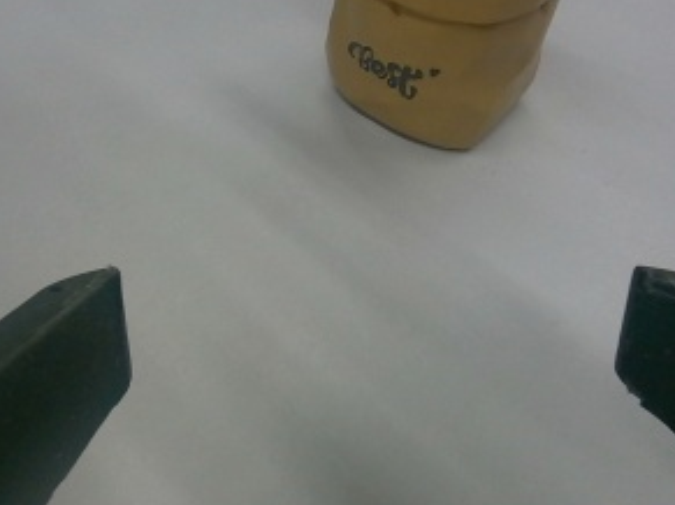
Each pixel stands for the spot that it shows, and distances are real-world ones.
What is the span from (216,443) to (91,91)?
0.175 m

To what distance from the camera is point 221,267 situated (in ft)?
0.583

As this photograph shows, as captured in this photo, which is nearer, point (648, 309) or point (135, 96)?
point (648, 309)

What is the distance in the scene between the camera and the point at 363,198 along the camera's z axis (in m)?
0.192

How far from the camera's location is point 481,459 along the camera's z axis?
0.142m

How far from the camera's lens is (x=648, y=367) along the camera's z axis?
86mm

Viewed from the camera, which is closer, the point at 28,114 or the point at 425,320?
the point at 425,320

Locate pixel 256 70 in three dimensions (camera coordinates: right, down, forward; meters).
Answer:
(-0.038, -0.085, 0.234)

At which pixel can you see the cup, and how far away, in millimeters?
(437, 54), 165 millimeters

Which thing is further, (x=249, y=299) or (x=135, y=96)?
(x=135, y=96)

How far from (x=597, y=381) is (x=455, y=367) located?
4.2cm

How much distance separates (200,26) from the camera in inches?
10.00

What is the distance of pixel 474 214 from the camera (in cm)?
18.7

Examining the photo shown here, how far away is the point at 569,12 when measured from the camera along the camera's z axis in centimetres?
24.9

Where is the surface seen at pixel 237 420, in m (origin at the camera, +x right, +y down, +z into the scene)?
(-0.030, 0.050, 0.150)

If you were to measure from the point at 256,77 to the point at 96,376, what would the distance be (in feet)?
0.595

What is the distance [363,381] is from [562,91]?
15.5cm

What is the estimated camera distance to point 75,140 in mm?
214
